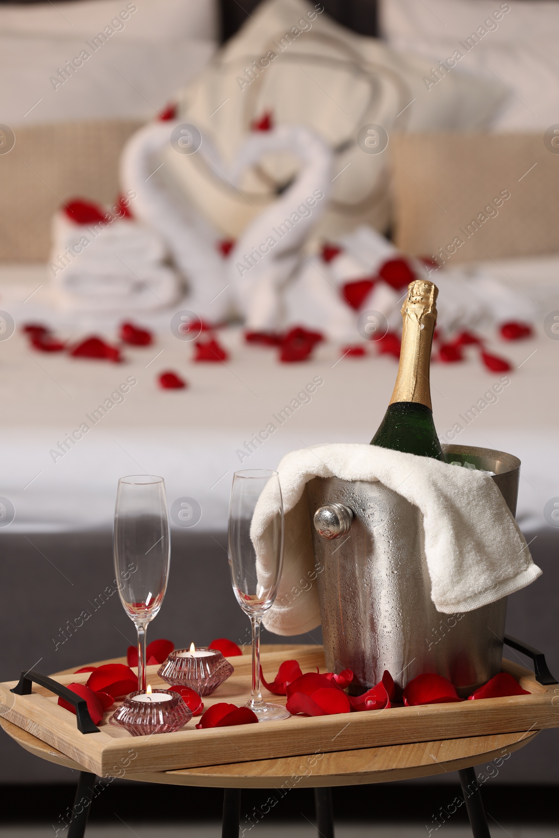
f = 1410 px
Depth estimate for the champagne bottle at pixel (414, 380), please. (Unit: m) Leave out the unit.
1.29
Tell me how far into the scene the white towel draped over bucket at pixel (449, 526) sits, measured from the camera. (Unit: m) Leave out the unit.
1.18
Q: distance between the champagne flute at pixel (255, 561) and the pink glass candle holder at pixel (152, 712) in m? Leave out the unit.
0.16
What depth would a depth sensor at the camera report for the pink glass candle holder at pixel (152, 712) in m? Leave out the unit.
1.17
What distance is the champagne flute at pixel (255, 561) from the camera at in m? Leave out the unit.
1.24
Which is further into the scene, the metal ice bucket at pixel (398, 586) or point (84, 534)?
point (84, 534)
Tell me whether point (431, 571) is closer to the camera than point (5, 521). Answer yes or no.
Yes.
